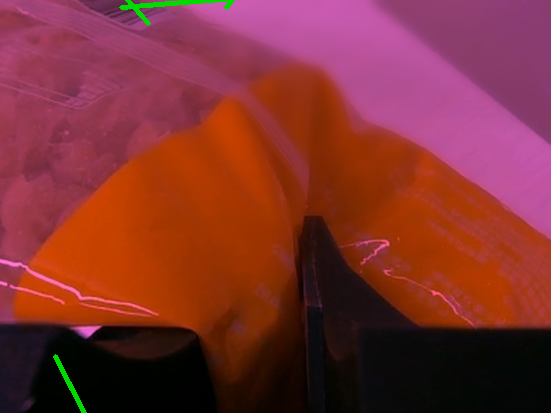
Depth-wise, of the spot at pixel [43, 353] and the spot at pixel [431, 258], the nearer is the spot at pixel [43, 353].
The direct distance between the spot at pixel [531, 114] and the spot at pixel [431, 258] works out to 42 cm.
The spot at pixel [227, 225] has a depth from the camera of 10 cm.
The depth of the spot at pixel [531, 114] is 52 cm.
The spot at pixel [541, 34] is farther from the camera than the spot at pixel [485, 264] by 27 cm.
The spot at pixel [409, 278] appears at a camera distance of 17 cm.
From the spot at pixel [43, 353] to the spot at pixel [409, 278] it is 14 cm.
